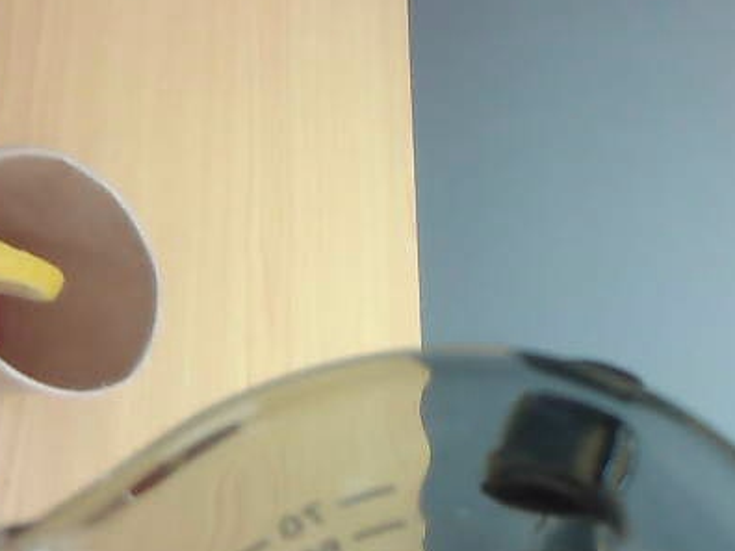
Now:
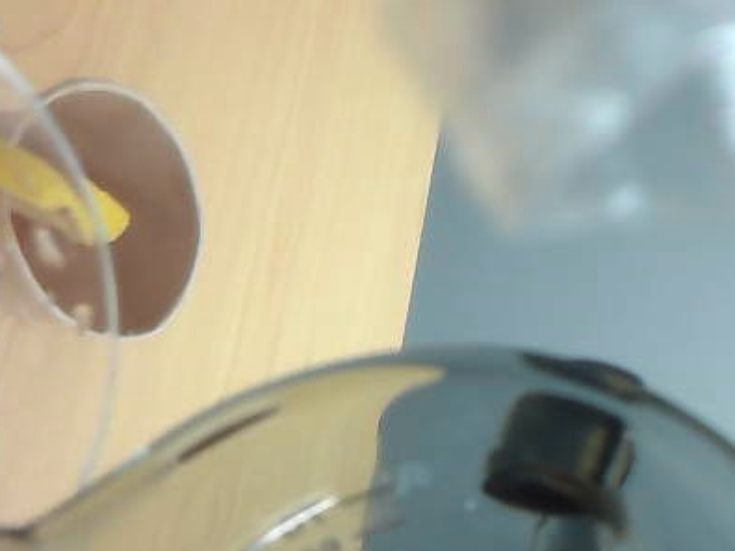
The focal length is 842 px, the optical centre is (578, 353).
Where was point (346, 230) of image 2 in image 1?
[337, 244]
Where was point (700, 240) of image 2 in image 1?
[696, 177]
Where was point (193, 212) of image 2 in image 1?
[145, 256]
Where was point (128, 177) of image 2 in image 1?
[76, 236]
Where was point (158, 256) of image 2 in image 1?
[122, 307]
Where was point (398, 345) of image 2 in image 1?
[417, 346]
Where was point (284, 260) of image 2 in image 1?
[280, 286]
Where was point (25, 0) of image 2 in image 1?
out of view
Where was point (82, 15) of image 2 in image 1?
[17, 91]
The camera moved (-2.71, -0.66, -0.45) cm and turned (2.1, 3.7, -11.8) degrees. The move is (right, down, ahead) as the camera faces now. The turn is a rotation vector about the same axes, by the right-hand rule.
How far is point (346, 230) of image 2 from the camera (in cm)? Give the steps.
In image 1: (337, 244)
Lens distortion: small
Without the rotation = (337, 244) rotated by (-2.1, -3.7, 11.8) degrees = (304, 220)
Parallax in x = 304 - 346 = -42 px
Pixels from centre = 304 - 578 = -274 px
Depth = (focal length * move right - pixels from centre * move ahead) / parallax = (842 * (-2.71) - (-274) * (-0.45)) / (-42) = (-2281.82 - 123.3) / (-42) = -2405.12 / (-42) = 57.3 cm
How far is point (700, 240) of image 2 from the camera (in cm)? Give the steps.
In image 1: (696, 177)
Lens distortion: small
Without the rotation = (696, 177) rotated by (-2.1, -3.7, 11.8) degrees = (671, 232)
Parallax in x = 671 - 700 = -29 px
Pixels from centre = 671 - 578 = 93 px
Depth = (focal length * move right - pixels from centre * move ahead) / parallax = (842 * (-2.71) - 93 * (-0.45)) / (-29) = (-2281.82 - (-41.85)) / (-29) = -2239.97 / (-29) = 77.2 cm
